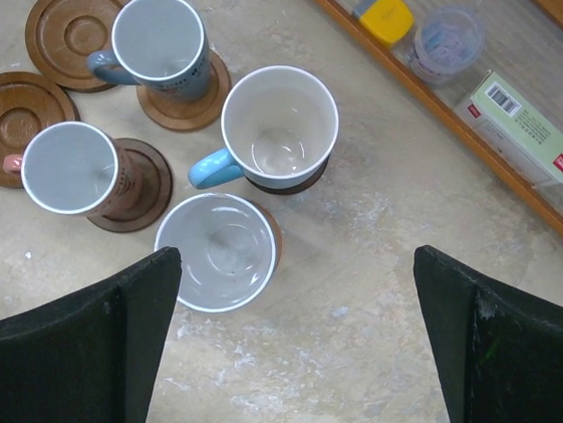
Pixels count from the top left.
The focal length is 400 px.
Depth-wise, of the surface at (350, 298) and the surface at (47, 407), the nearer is the surface at (47, 407).
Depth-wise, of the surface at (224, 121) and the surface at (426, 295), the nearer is the surface at (426, 295).
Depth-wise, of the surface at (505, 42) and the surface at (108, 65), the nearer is the surface at (108, 65).
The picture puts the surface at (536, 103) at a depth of 15.6 in.
